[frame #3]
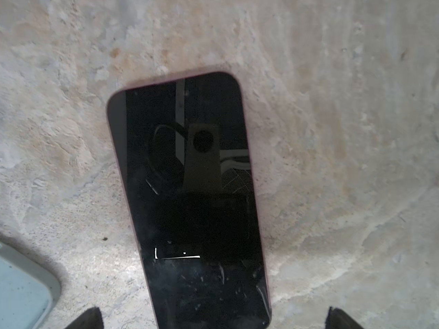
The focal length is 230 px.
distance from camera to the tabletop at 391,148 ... 143mm
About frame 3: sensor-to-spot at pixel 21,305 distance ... 128mm
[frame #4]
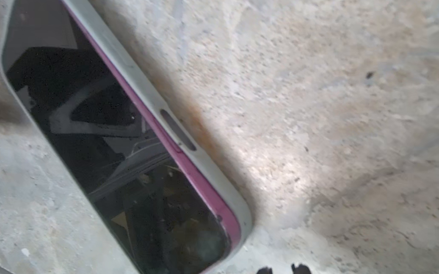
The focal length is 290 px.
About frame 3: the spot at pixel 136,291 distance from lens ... 135mm
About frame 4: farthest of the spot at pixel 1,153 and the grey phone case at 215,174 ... The spot at pixel 1,153
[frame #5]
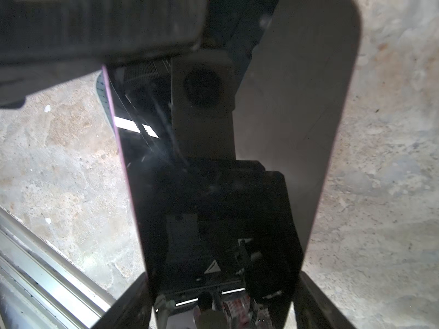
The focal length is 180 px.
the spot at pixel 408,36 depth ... 116mm
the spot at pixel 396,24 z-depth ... 117mm
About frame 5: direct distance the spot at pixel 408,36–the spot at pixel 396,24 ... 9mm
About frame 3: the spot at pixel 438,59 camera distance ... 141mm
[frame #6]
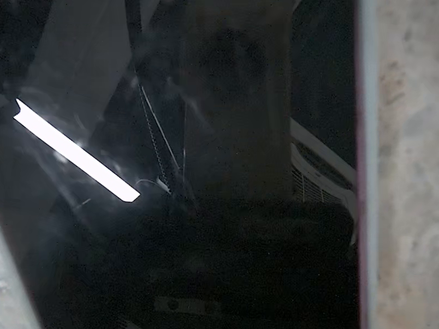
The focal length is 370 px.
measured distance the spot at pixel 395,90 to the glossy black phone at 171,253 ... 55mm
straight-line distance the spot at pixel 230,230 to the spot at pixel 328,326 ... 34mm
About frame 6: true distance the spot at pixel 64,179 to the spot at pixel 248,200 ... 41mm
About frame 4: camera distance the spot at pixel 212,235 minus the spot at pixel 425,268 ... 32mm
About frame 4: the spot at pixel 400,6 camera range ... 78mm
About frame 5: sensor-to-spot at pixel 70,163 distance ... 186mm
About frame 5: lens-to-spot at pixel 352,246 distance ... 123mm
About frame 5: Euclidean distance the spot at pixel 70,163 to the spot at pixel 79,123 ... 40mm
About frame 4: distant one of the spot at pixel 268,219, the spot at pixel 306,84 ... The spot at pixel 268,219
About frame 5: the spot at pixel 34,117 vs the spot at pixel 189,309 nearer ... The spot at pixel 189,309
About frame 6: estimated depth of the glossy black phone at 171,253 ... 83mm
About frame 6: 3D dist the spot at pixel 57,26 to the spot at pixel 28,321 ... 66mm
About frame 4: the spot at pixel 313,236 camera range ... 113mm
